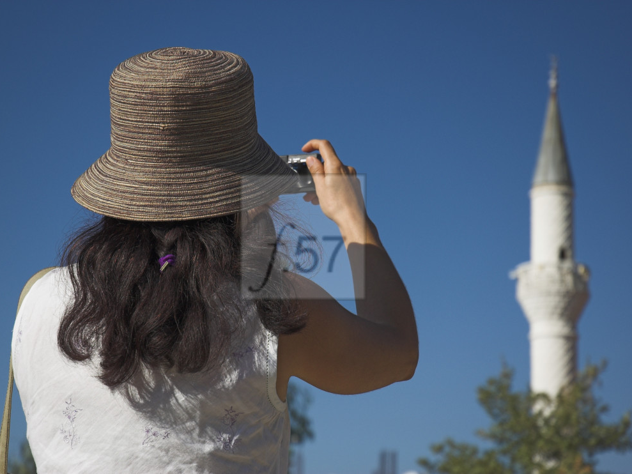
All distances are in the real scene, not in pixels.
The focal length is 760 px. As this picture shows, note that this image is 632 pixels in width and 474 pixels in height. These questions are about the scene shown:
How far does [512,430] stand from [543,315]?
7206mm

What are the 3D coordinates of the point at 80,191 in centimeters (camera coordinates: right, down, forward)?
(-36, -7, 116)

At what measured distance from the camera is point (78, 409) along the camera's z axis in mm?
1023

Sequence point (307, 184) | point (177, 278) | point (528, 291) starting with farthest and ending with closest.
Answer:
1. point (528, 291)
2. point (307, 184)
3. point (177, 278)

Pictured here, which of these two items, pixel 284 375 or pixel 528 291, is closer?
pixel 284 375

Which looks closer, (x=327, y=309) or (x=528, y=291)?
(x=327, y=309)

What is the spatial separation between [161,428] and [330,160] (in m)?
0.49

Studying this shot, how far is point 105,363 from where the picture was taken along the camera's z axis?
3.22 feet

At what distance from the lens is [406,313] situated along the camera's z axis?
110 cm

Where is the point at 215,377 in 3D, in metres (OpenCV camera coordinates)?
(-0.13, 0.18, 0.99)

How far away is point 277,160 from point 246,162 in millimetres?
64

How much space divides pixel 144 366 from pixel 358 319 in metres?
0.29

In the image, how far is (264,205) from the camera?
1120mm

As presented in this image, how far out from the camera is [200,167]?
1101 mm

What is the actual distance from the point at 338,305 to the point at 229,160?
0.92 ft

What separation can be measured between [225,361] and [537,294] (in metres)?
23.6

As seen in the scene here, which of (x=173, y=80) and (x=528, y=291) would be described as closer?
(x=173, y=80)

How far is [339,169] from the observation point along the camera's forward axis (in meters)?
1.21

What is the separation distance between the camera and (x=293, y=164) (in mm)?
1297

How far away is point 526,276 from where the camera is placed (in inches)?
937

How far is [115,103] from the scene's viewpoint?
113cm

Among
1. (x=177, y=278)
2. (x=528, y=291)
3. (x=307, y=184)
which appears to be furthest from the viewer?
(x=528, y=291)

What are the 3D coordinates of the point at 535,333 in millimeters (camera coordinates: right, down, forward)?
(6699, 2931, 23244)
